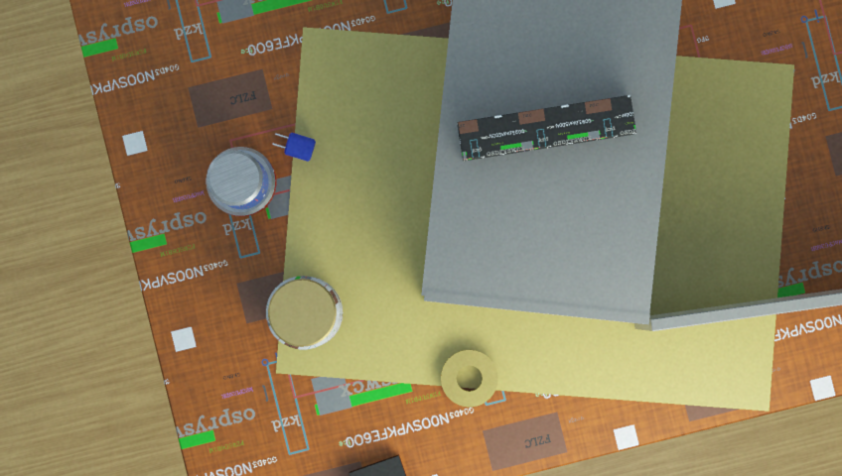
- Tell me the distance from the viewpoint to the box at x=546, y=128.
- about 2.86 meters
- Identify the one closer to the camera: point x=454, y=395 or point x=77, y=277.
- point x=454, y=395
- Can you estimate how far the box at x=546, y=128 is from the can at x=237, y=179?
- about 0.38 meters
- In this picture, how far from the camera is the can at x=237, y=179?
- about 2.98 meters
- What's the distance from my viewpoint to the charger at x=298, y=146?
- about 3.11 meters
